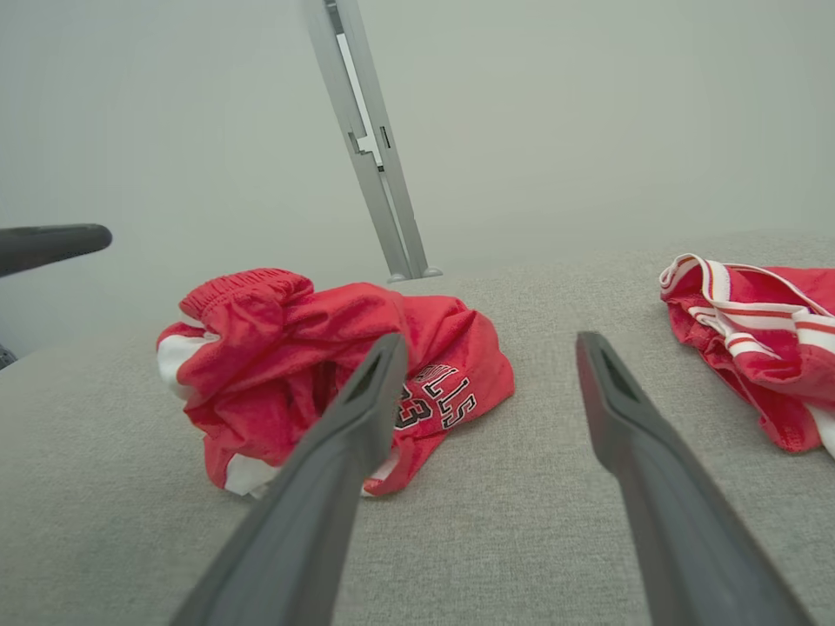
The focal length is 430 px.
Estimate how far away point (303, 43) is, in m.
0.640
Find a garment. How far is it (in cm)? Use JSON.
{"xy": [260, 357], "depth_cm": 21.1}
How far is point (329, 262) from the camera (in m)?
0.830
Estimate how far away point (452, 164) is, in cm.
72.7
